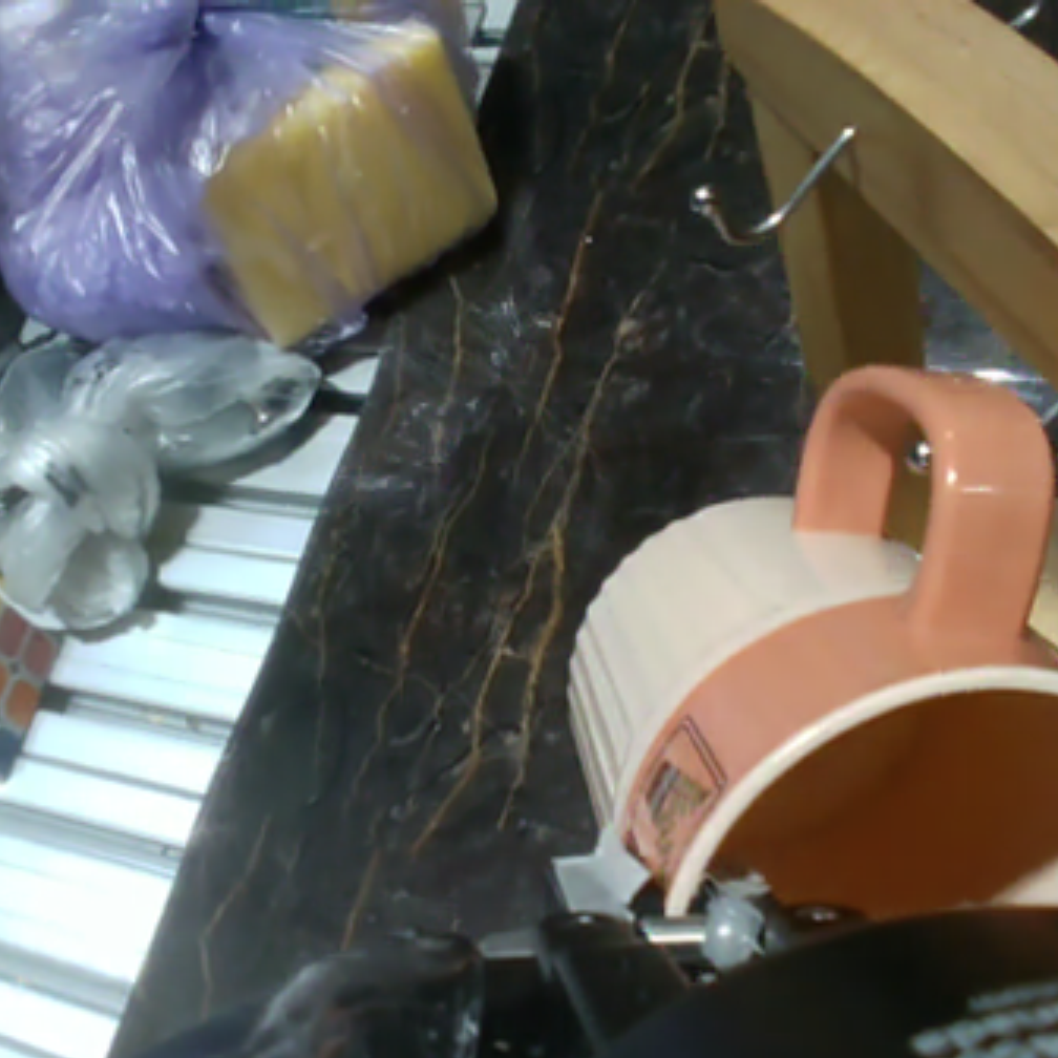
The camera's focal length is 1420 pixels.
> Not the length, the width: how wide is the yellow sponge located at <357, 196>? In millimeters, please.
101 millimeters
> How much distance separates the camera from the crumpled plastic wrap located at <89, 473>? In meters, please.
0.486 meters
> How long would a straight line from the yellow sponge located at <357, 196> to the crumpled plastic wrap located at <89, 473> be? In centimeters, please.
13.3 centimeters
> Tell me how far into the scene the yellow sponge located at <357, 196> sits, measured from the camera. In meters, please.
0.494 meters
